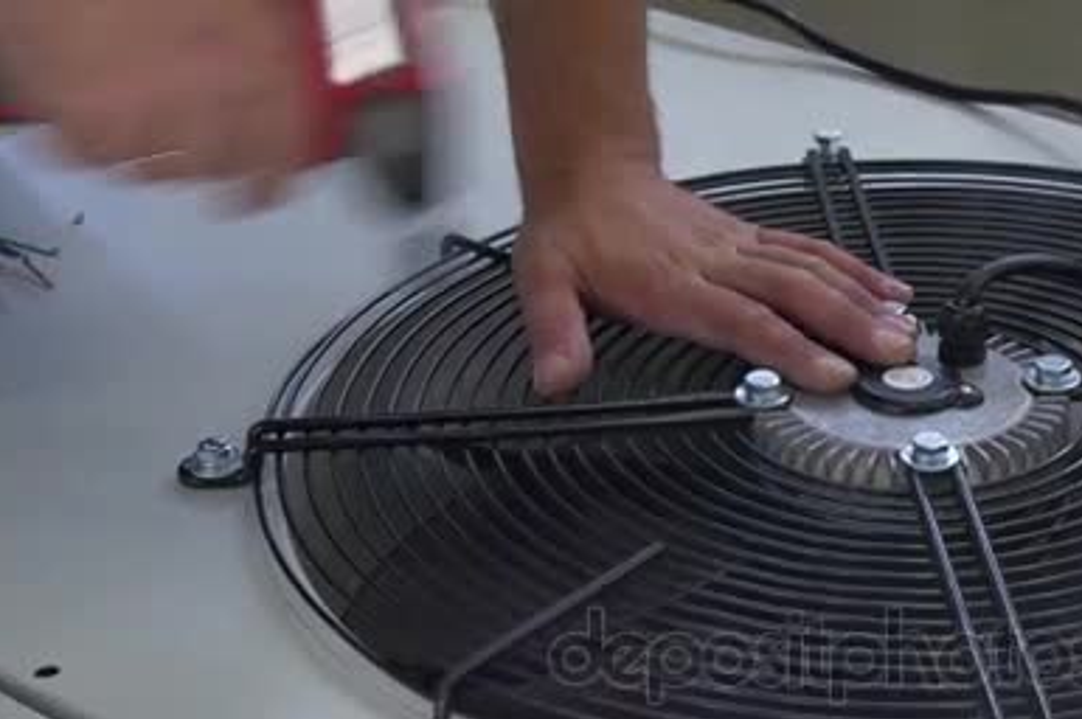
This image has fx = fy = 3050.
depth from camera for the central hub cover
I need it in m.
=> 1.28
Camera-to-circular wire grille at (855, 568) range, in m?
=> 1.19
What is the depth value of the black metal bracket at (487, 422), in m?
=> 1.27
